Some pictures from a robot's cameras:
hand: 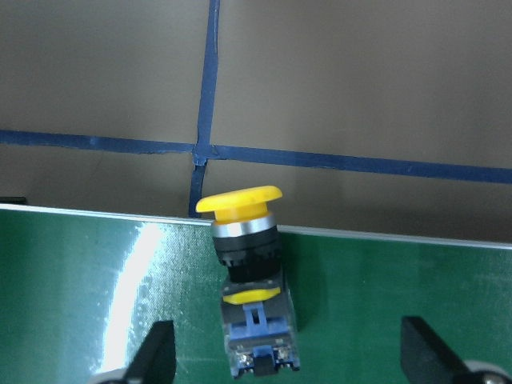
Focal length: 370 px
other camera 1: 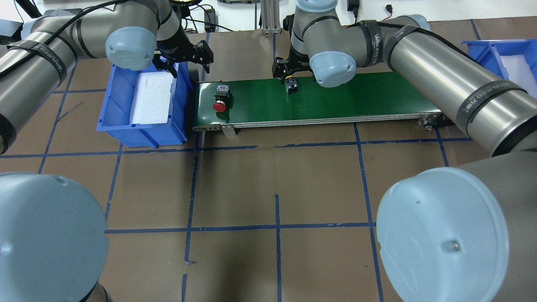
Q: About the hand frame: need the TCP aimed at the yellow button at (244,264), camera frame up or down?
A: Up.
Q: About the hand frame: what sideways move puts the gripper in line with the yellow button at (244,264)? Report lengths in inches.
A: 0.7 inches to the left.
